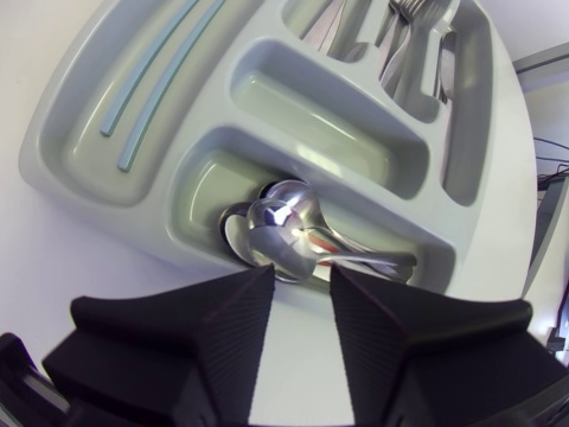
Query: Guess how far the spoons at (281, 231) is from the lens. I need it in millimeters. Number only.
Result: 124
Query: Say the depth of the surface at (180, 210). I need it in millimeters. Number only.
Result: 136
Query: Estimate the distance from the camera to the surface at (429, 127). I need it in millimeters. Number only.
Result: 146
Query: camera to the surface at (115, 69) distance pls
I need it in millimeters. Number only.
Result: 124
